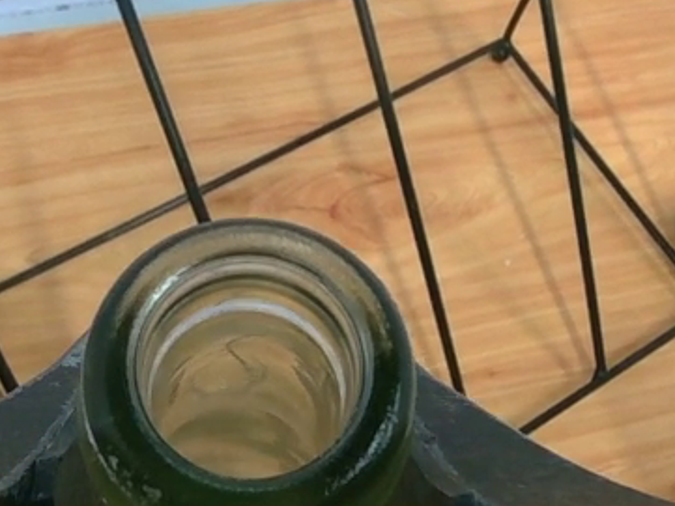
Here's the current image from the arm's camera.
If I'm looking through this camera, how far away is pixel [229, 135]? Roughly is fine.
47 centimetres, roughly.
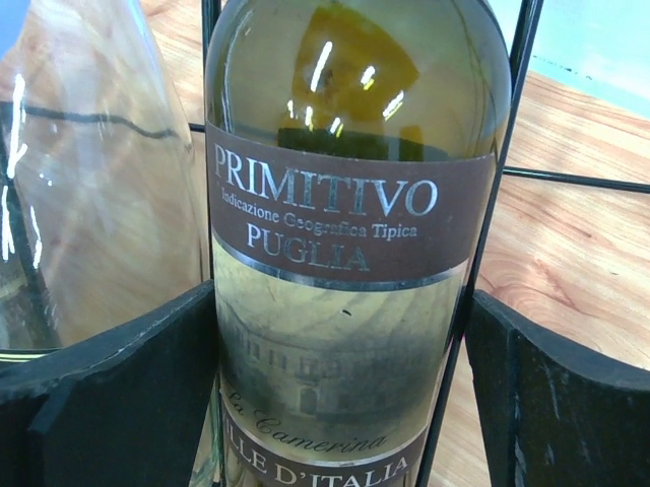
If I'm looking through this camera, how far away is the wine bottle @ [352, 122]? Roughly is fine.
8 centimetres, roughly.
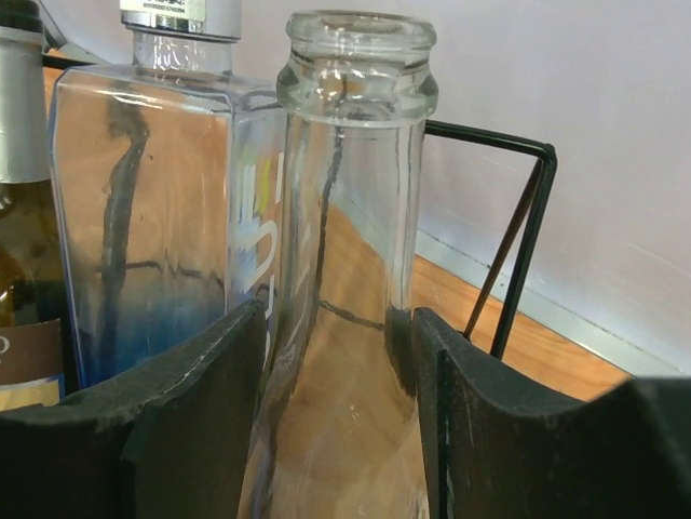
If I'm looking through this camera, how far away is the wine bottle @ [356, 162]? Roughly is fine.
11 centimetres, roughly.
